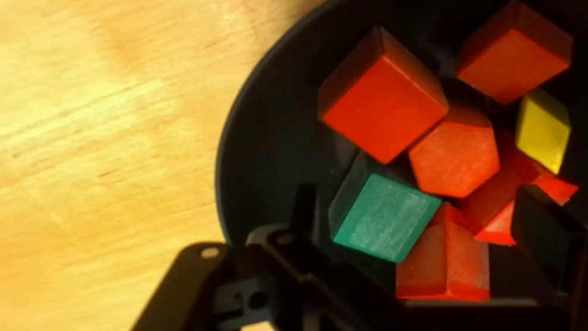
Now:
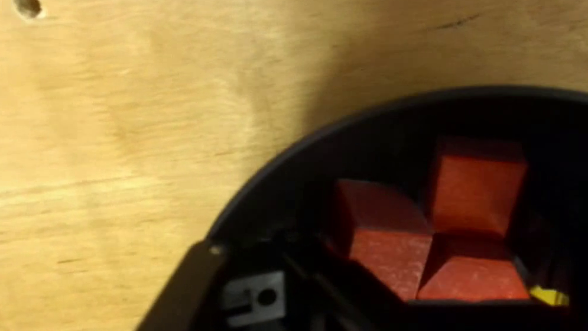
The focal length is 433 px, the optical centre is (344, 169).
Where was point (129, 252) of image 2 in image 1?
[155, 155]
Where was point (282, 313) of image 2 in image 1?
on the gripper
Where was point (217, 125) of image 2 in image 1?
[198, 18]
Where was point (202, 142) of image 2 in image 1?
[190, 38]
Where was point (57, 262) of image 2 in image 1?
[98, 176]
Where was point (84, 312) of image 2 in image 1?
[132, 217]
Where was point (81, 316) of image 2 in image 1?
[131, 221]
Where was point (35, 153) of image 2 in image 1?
[54, 79]
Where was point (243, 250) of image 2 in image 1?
on the gripper
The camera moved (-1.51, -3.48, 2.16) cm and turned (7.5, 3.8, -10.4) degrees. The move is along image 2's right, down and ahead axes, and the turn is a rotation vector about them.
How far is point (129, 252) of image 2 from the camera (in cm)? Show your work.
In image 1: (155, 155)
Lens distortion: small
With the camera's turn undone = (155, 155) rotated by (-7.5, -3.8, 10.4) degrees = (121, 174)
Parallax in y = 174 - 252 = -78 px
Pixels from centre = 174 - 169 = 5 px
Depth = (focal length * move down - pixels from centre * move ahead) / parallax = (433 * (-3.48) - 5 * 2.16) / (-78) = (-1506.84 - 10.8) / (-78) = -1517.64 / (-78) = 19.5 cm
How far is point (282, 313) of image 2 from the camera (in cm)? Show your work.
In image 1: it moves with the camera, so can't triangulate
Depth ~ 11.8 cm
